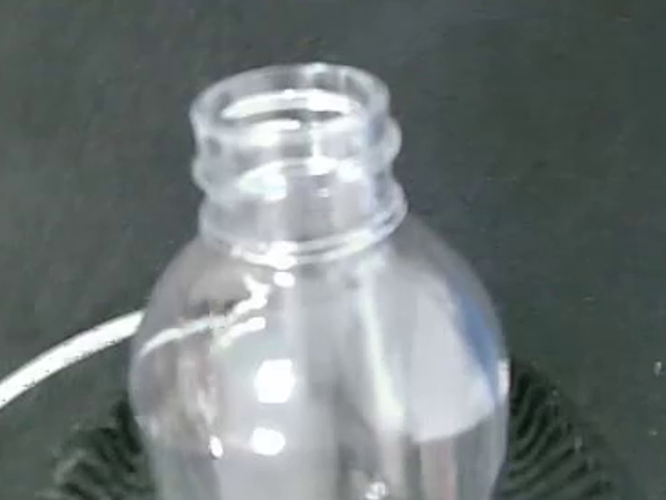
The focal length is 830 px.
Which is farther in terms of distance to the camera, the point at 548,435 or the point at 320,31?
the point at 320,31

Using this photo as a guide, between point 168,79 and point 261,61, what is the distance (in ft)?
0.071

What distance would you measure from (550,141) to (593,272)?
0.126ft

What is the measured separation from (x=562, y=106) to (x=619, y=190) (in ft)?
0.091

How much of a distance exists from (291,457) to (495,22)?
0.434ft

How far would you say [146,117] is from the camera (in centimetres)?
19.5

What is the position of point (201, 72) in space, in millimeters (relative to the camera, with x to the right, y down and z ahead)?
(-30, -41, 193)

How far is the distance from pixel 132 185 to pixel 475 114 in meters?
0.084

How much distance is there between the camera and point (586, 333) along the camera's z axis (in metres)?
0.223

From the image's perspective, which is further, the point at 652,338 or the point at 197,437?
the point at 652,338

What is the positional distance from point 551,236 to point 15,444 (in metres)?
0.147

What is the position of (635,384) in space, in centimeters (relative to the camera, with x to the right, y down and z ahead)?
(8.5, 3.8, 22.8)

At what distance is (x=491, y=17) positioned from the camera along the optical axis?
196 millimetres

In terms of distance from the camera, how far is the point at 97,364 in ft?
0.690

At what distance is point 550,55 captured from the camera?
0.656ft

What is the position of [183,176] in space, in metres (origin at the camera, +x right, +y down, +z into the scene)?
(-0.035, -0.018, 0.199)

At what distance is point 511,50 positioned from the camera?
19.9cm

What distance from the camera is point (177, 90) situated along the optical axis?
0.635ft

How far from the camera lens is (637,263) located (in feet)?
0.716

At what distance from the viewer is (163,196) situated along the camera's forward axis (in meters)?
0.200
